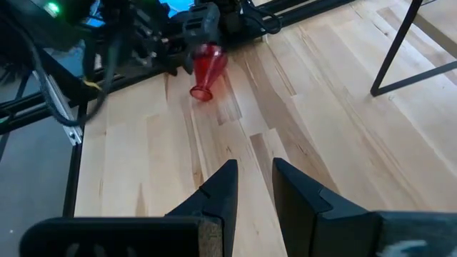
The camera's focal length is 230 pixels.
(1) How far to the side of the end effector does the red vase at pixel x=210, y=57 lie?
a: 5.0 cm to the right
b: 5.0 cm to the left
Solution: b
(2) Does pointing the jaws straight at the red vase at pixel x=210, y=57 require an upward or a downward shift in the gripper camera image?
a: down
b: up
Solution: b
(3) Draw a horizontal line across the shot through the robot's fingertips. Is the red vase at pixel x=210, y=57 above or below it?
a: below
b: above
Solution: b
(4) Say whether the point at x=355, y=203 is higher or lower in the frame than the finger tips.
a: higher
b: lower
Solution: b
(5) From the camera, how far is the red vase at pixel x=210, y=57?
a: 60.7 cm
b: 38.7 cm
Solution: b
